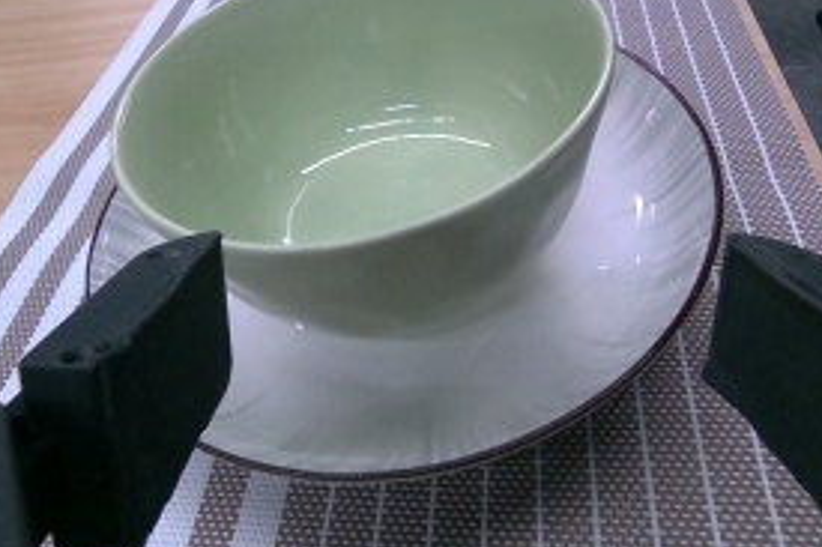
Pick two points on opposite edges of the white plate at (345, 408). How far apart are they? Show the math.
True span ≈ 13.9 cm
Edge pixels: (240, 459), (716, 165)
Span in pixels = √((716 − 240)² + (459 − 165)²) = 559 px
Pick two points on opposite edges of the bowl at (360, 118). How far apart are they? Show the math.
True span ≈ 11.2 cm
Edge pixels: (115, 140), (590, 140)
Span in pixels = 590 − 115 = 475 px
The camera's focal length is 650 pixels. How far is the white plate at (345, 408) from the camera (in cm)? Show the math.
Distance from the camera = focal length × true span / span in pixels = 650 × 13.9 / 559 = 16.2 cm
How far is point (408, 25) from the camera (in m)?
0.206
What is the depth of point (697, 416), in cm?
16.1
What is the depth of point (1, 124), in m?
0.314
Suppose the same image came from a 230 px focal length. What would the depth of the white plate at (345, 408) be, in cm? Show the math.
Distance from the camera = focal length × true span / span in pixels = 230 × 13.9 / 559 = 5.7 cm
